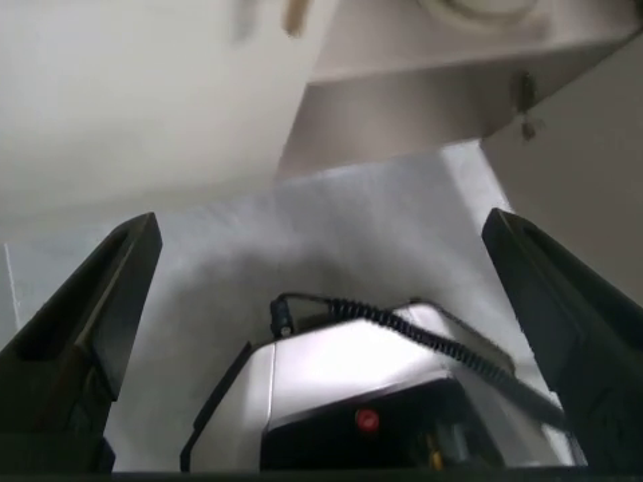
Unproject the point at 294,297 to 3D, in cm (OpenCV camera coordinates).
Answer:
(-3.7, 7.5, 58.1)

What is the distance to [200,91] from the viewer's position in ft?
1.061

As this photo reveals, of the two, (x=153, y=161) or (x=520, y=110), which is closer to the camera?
(x=153, y=161)

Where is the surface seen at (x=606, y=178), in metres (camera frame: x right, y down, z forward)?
(0.373, -0.082, 0.597)

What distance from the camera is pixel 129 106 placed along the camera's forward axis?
0.315m

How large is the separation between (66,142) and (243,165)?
226 mm

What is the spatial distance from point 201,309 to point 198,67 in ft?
1.674

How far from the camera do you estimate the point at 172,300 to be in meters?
0.717

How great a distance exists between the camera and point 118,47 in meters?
0.245

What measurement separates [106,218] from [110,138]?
30.4 centimetres

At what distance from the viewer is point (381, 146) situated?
0.668 m

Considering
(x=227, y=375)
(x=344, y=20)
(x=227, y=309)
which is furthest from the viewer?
(x=227, y=309)

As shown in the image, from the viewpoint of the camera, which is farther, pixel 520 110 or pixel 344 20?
pixel 520 110

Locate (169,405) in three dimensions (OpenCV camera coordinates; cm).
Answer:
(-24.9, 26.8, 69.4)

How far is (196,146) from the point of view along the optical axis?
43.1 cm

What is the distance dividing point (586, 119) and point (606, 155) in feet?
0.178

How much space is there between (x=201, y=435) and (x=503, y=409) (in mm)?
376

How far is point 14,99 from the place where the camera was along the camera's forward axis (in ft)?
0.876

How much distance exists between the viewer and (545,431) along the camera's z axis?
0.590 meters

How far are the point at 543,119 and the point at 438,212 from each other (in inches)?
10.18

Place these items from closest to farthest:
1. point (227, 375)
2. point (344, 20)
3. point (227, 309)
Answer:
point (344, 20), point (227, 375), point (227, 309)

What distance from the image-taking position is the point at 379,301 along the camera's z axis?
802 millimetres

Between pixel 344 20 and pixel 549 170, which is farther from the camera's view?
pixel 549 170
